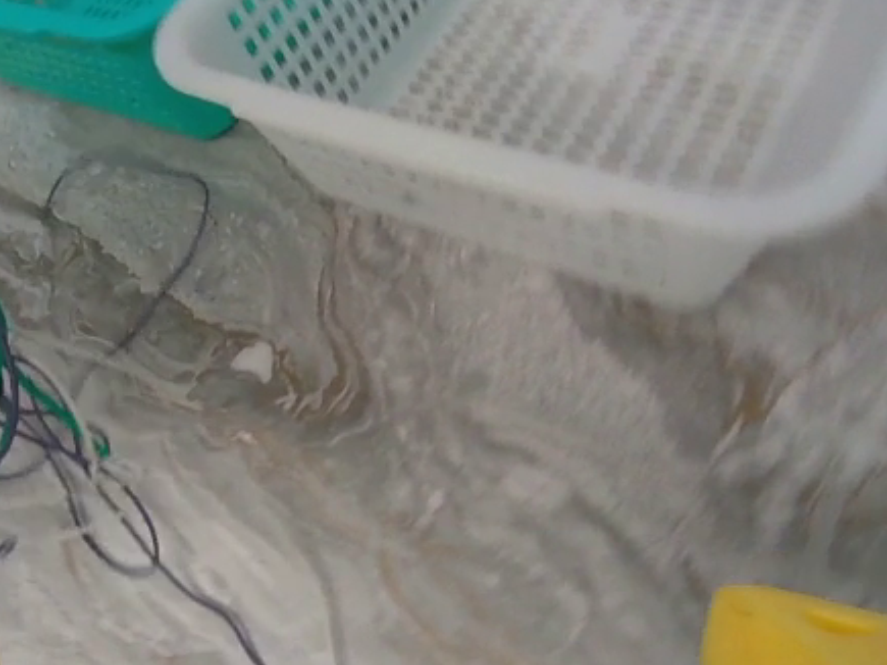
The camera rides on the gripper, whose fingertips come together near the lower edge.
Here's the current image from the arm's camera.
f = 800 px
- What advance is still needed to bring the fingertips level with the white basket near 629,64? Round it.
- 0.33 meters
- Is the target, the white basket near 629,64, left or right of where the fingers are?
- Right
